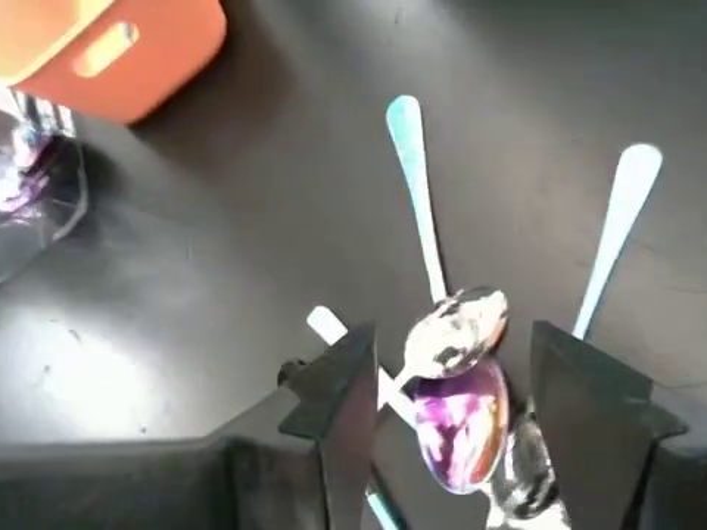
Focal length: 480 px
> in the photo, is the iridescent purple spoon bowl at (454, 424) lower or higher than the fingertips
Lower.
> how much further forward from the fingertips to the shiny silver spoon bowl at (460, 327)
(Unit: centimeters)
10.3 centimeters.
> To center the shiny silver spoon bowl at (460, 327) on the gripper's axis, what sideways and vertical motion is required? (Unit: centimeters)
Right 0.9 centimeters, down 5.2 centimeters.
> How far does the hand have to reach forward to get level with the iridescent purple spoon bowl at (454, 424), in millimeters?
67 millimeters.
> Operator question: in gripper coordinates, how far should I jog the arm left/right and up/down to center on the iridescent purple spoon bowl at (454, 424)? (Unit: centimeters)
Right 0.5 centimeters, down 7.7 centimeters.
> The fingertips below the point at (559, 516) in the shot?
No.
